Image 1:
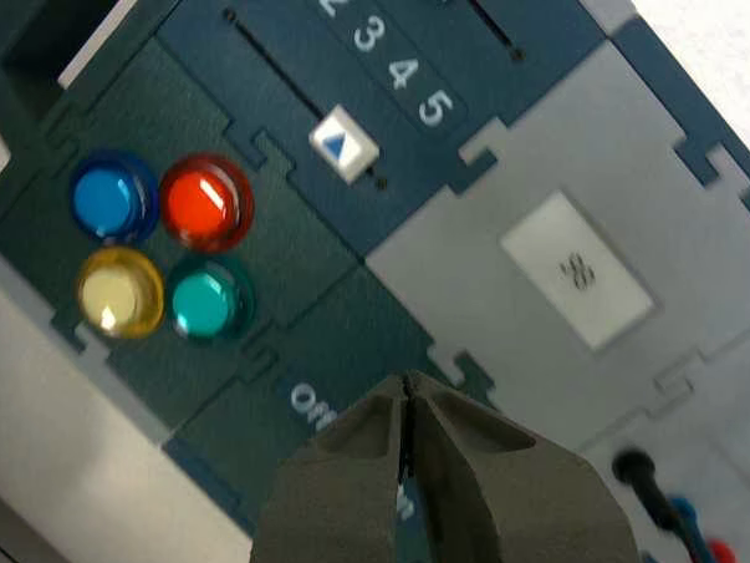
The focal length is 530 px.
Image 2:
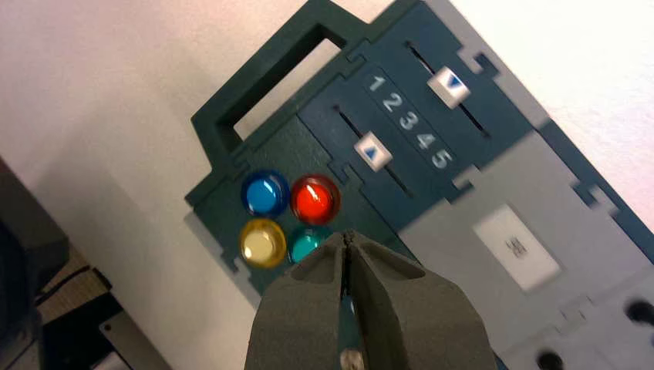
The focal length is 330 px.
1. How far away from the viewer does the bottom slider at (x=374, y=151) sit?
approx. 8 inches
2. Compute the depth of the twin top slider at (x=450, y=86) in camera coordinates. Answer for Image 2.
approx. 7 inches
